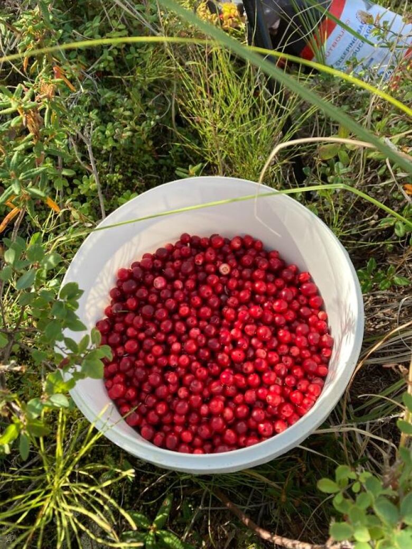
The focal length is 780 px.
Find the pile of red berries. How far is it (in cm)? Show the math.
Location: (215, 343)
Edges: (106, 361), (327, 329)
Apparent size = √((327 - 106)² + (361 - 329)²) = 223 px
Real size ≈ 18.6 cm
Depth = focal length · real size / apparent size = 780 · 18.6 / 223 = 65.1 cm
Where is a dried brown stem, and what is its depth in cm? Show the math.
Location: (94, 168)
Edges: (91, 126), (105, 217)
Apparent size = √((105 - 91)² + (217 - 126)²) = 92 px
Real size ≈ 8.2 cm
Depth = focal length · real size / apparent size = 780 · 8.2 / 92 = 69.5 cm
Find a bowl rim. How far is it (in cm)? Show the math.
Location: (259, 448)
Edges: (189, 470), (303, 206)
Apparent size = √((303 - 189)² + (470 - 206)²) = 288 px
Real size ≈ 20.3 cm
Depth = focal length · real size / apparent size = 780 · 20.3 / 288 = 55.0 cm
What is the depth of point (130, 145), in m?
0.747
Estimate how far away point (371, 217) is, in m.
0.705
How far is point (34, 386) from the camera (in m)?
0.673
